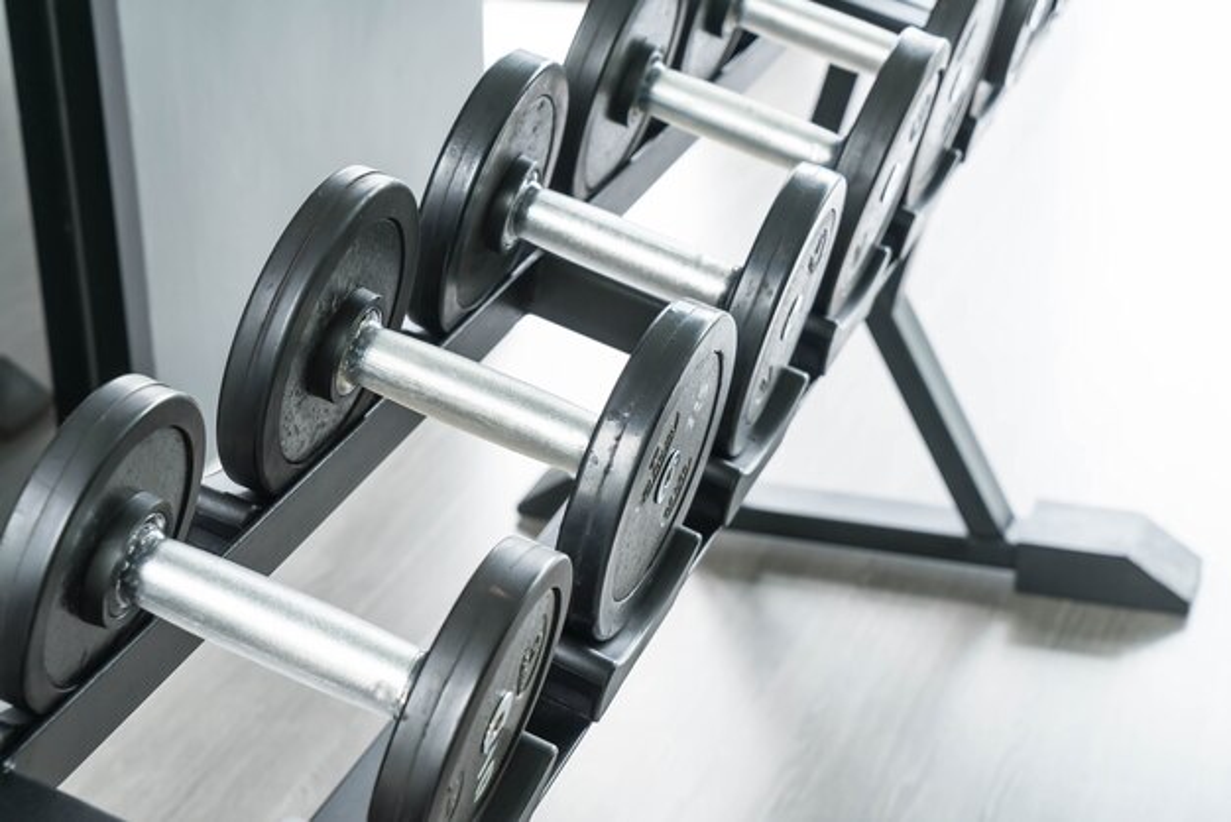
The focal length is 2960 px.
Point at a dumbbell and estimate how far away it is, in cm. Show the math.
Location: (364, 360)
Edges: (250, 301), (699, 482)
Apparent size = √((699 − 250)² + (482 − 301)²) = 484 px
True size ≈ 24.4 cm
Depth = focal length × true size / apparent size = 2960 × 24.4 / 484 = 149.2 cm
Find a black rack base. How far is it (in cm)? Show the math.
Location: (1023, 549)
Edges: (744, 506), (1200, 573)
Apparent size = √((1200 − 744)² + (573 − 506)²) = 461 px
True size ≈ 37.2 cm
Depth = focal length × true size / apparent size = 2960 × 37.2 / 461 = 238.9 cm
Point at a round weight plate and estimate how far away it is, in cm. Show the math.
Location: (644, 463)
Edges: (581, 628), (703, 305)
Apparent size = √((703 − 581)² + (628 − 305)²) = 345 px
True size ≈ 16.9 cm
Depth = focal length × true size / apparent size = 2960 × 16.9 / 345 = 145.0 cm
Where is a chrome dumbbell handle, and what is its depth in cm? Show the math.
Location: (266, 620)
Edges: (128, 553), (408, 687)
Apparent size = √((408 − 128)² + (687 − 553)²) = 310 px
True size ≈ 14.5 cm
Depth = focal length × true size / apparent size = 2960 × 14.5 / 310 = 138.5 cm
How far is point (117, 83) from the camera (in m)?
2.06
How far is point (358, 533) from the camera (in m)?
2.38
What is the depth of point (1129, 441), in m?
2.62
